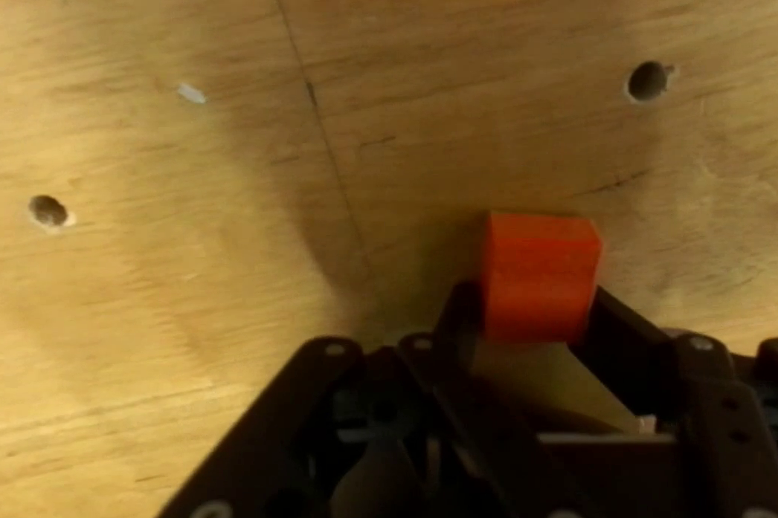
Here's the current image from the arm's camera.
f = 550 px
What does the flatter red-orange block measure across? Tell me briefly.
The flatter red-orange block has a width of 28mm.
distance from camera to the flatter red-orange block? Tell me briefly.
The flatter red-orange block lies at roughly 134mm from the camera.
